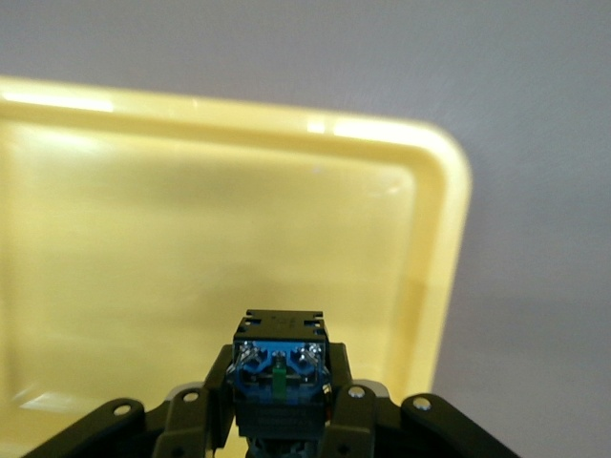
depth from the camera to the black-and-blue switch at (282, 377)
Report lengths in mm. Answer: 123 millimetres.
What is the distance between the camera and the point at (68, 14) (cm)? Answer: 22.6 centimetres.
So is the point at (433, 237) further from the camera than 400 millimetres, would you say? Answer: No.
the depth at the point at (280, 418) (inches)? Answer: 4.9 inches.
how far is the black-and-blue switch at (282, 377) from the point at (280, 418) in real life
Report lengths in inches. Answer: 0.6 inches.
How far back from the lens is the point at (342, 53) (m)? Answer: 0.220 metres.
